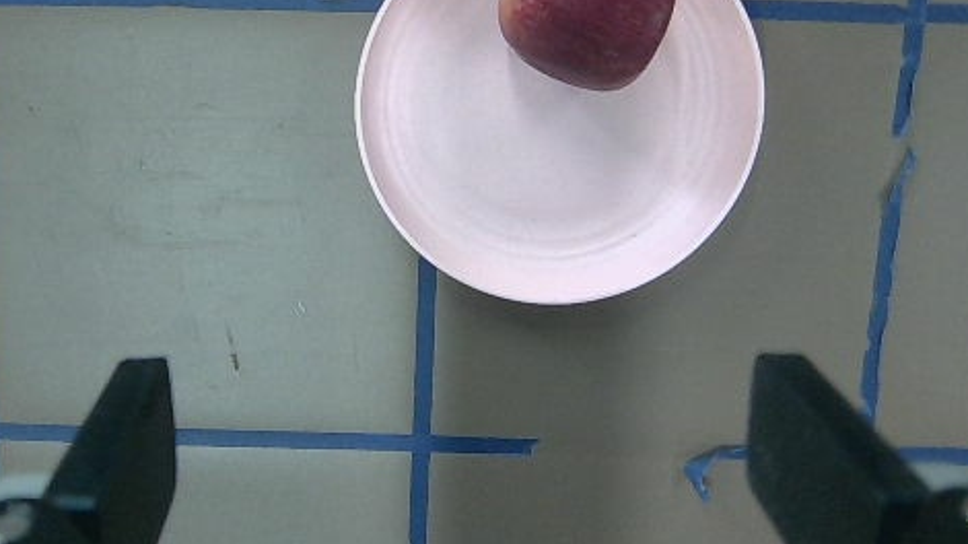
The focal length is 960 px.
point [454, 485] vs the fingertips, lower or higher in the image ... lower
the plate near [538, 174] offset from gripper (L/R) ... right 0.06 m
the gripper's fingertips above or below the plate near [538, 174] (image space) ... below
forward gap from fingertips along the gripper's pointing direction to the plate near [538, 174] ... 0.33 m
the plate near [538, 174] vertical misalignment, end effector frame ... down 0.04 m
